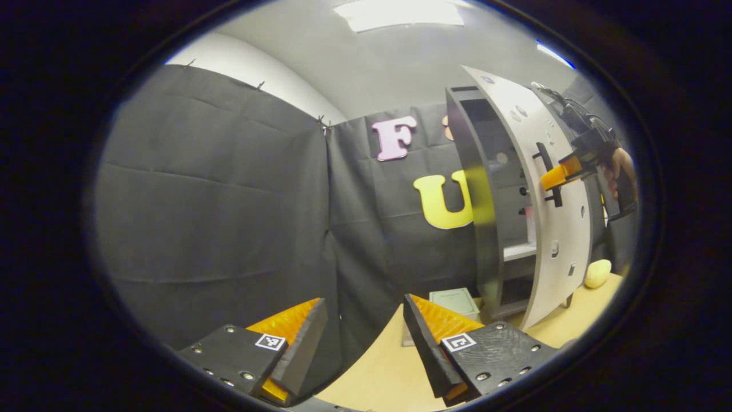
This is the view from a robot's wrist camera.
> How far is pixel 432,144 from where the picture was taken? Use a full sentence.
The distance from the camera to pixel 432,144 is 1.045 m.
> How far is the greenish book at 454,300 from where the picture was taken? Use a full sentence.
The distance from the camera to the greenish book at 454,300 is 0.611 m.
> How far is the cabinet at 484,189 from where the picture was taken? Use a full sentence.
The distance from the camera to the cabinet at 484,189 is 0.502 m.
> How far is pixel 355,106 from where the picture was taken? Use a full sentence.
The distance from the camera to pixel 355,106 is 2.677 m.
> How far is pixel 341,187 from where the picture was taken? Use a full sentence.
The distance from the camera to pixel 341,187 is 1.185 m.
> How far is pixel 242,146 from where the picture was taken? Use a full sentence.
The distance from the camera to pixel 242,146 is 0.693 m.
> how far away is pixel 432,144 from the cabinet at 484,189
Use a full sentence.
Going straight from the cabinet at 484,189 to pixel 432,144 covers 0.670 m.
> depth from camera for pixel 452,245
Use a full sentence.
In this image, the depth of pixel 452,245 is roughly 0.864 m.
